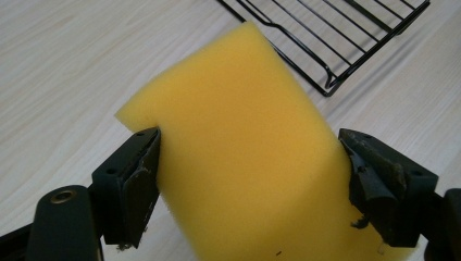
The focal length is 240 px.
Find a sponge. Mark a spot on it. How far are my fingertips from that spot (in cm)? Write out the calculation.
Where the fingertips would meet: at (250, 146), depth ≈ 11.4 cm
Sponge: at (253, 176), depth ≈ 9.3 cm
Ahead = object depth − fingertip depth = 9.3 − 11.4 = -2.1 cm
Right of the fingertips ≈ 0.0 cm
Down from the fingertips ≈ 1.1 cm
Straight-line distance = √(ahead² + right² + down²) = √((-2.1)² + 0.0² + 1.1²) = 2.4 cm
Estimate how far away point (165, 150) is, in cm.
9.9
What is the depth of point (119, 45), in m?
0.250
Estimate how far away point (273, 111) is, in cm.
10.0
